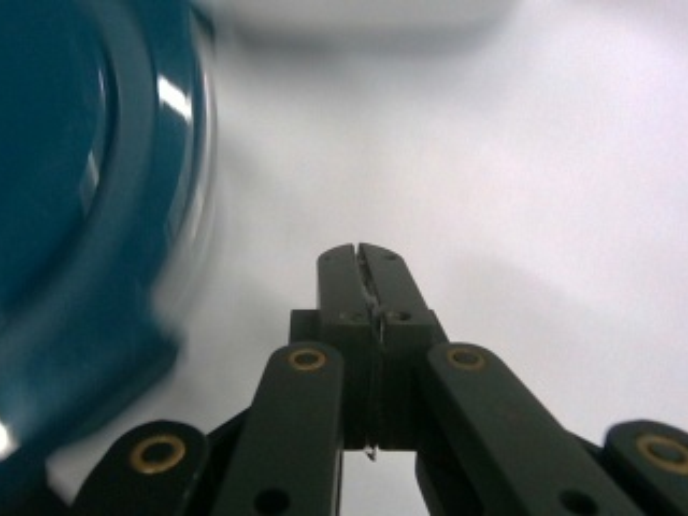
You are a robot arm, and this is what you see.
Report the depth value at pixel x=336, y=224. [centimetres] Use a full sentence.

Seen from the camera, pixel x=336, y=224 lies at a depth of 18 centimetres.

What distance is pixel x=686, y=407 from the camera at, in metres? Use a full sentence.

Pixel x=686, y=407 sits 0.17 metres from the camera.

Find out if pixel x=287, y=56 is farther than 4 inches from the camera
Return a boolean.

True

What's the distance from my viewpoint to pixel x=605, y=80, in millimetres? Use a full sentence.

Relative to the camera, pixel x=605, y=80 sits at a depth of 197 millimetres.

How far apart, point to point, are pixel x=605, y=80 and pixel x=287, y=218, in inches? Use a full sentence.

The actual distance between pixel x=605, y=80 and pixel x=287, y=218 is close to 6 inches.

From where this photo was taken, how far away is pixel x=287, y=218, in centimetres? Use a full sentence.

The range from the camera to pixel x=287, y=218 is 17 centimetres.

